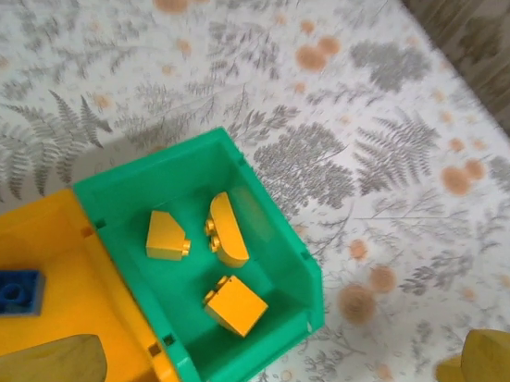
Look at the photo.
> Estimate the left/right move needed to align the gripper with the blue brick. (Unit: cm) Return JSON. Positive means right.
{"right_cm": -19.4}
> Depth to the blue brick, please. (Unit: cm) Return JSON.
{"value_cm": 25.9}
